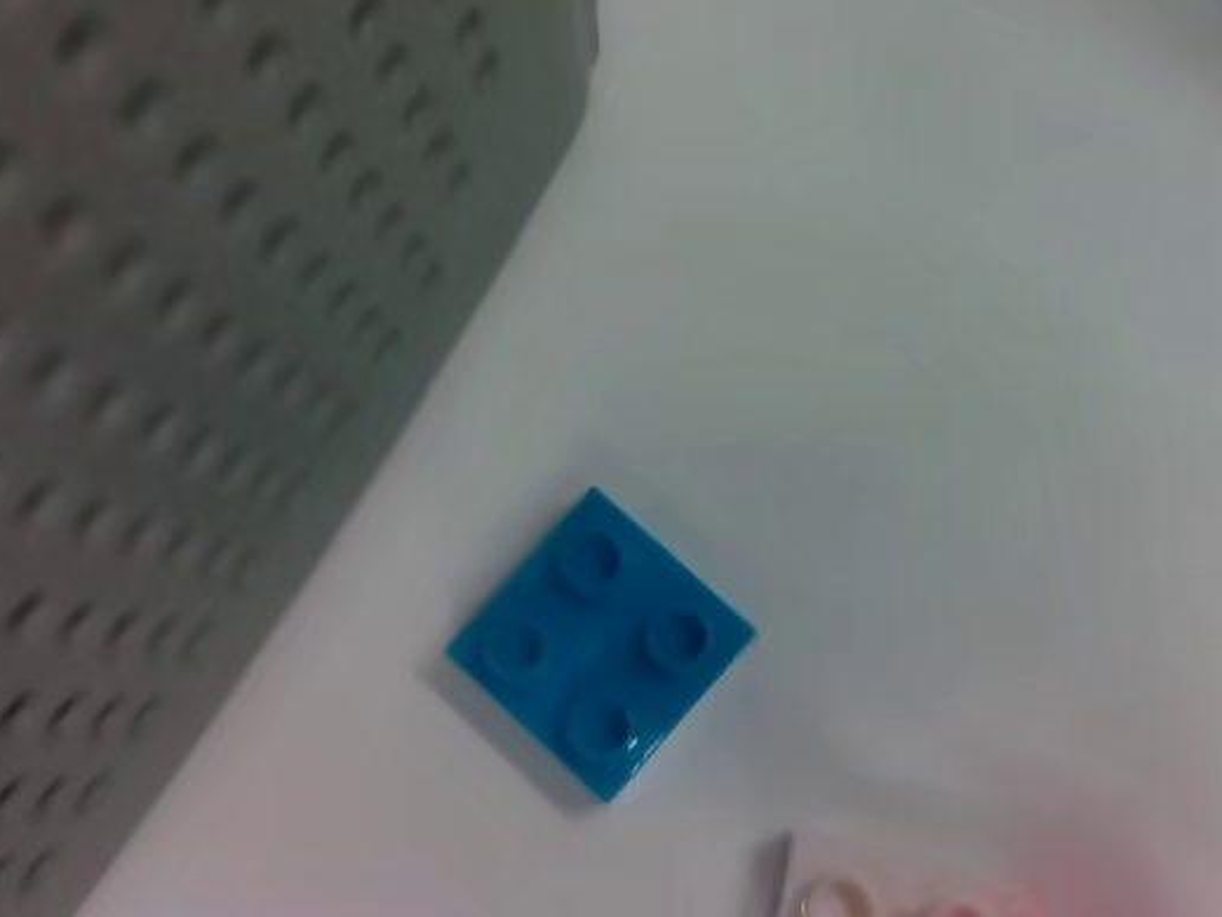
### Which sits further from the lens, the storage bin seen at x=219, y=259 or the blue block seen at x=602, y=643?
blue block

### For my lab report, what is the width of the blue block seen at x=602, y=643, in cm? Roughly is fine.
3

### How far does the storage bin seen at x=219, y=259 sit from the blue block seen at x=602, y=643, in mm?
94

